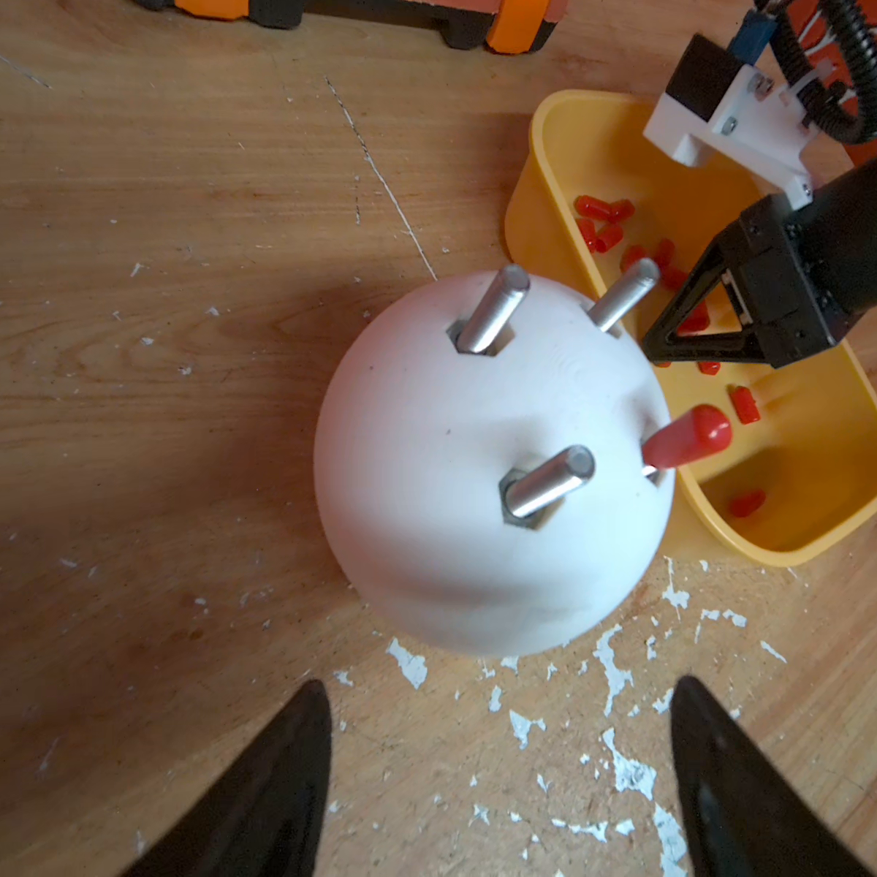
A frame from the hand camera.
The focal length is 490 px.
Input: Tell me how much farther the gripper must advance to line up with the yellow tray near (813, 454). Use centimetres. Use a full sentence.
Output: The forward offset of the yellow tray near (813, 454) from the gripper's fingertips along the approach axis is 19 cm.
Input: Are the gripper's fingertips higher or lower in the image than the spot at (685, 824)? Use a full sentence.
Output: In the image, the gripper's fingertips appear higher than the spot at (685, 824).
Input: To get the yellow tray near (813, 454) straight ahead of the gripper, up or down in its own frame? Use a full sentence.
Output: In gripper coordinates, pointing straight at the yellow tray near (813, 454) requires the gripper to move down.
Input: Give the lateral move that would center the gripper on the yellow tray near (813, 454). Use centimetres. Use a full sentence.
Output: Compared with the fingertips, the yellow tray near (813, 454) sits off to the side by 19 cm to the right.
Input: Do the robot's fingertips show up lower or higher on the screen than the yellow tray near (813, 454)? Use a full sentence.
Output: The robot's fingertips are lower in the image.
